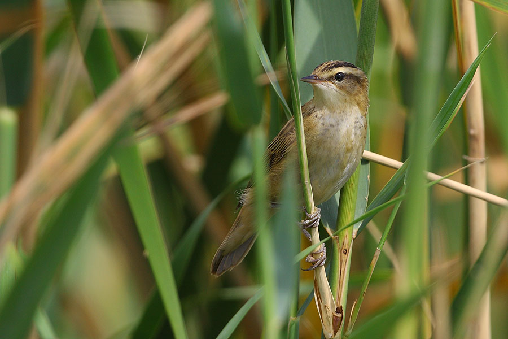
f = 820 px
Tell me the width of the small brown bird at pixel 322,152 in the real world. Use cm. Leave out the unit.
4.2
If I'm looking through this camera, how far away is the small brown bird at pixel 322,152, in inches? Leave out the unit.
16.5
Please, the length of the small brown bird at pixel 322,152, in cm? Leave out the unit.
12.6
